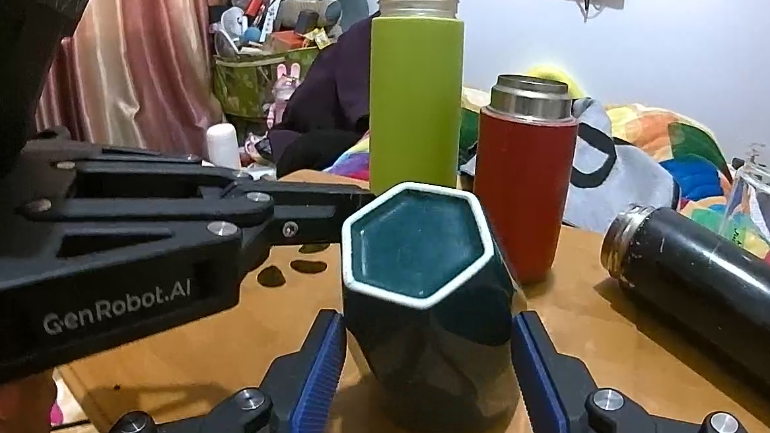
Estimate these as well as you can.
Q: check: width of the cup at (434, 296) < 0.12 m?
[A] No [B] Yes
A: B
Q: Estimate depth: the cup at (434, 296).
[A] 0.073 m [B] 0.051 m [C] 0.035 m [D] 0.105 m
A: D
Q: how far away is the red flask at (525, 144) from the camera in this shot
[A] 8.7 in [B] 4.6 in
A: A
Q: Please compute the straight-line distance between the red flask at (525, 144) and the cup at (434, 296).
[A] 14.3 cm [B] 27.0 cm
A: A
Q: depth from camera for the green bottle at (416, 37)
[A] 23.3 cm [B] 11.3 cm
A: A
